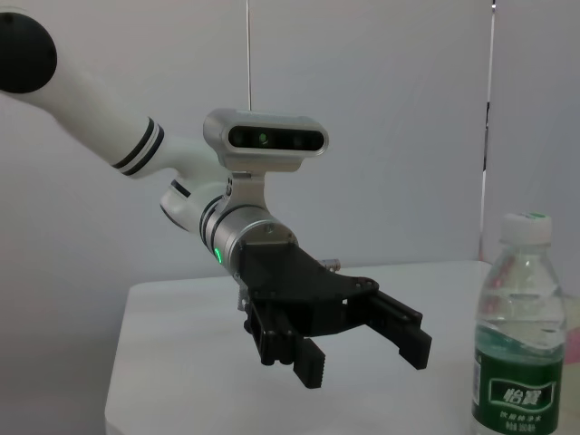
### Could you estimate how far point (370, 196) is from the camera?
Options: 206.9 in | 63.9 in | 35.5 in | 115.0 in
35.5 in

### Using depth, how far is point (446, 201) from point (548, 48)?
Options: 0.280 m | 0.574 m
0.280 m

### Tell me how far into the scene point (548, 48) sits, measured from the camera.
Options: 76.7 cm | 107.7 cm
76.7 cm

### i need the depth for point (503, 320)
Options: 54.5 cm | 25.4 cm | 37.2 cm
37.2 cm

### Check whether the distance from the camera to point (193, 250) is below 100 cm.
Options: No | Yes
Yes

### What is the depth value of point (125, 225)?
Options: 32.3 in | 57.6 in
32.3 in

